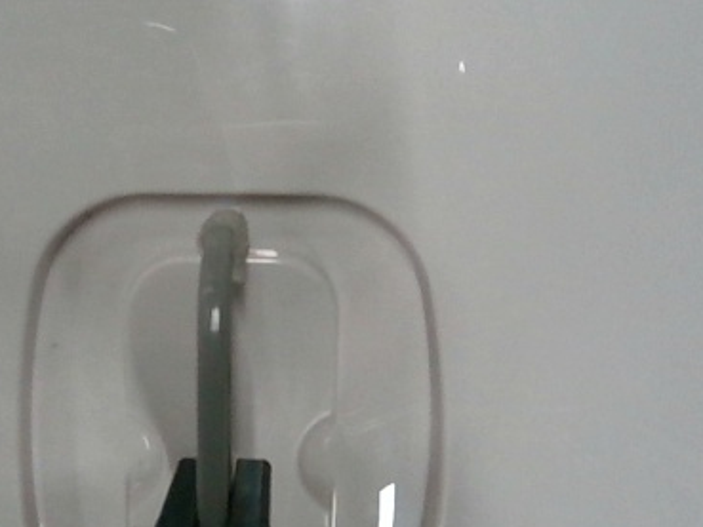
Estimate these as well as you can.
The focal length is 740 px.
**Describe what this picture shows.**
A grey, rounded bar rises from between dark gripper jaws in front of a shiny, rounded-square moulded shape on a plain pale surface.

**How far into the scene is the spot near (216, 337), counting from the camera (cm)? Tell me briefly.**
The camera is 15.1 centimeters from the spot near (216, 337).

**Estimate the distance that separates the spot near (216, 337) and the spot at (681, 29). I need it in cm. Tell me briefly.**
Looks like 11.5 centimeters.

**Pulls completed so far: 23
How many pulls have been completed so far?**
23 pulls

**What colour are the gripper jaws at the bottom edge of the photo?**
The gripper jaws are black.

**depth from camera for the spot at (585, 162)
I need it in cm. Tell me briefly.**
Looks like 16.2 centimeters.

